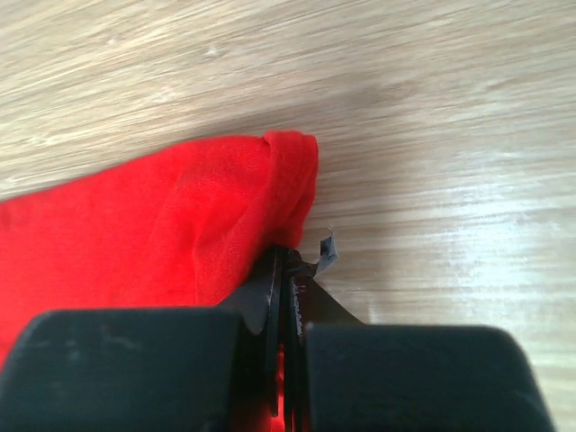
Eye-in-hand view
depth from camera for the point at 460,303 5.4 inches
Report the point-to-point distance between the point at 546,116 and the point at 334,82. 2.8 inches
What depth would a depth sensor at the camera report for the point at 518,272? 5.0 inches
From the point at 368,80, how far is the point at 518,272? 3.5 inches
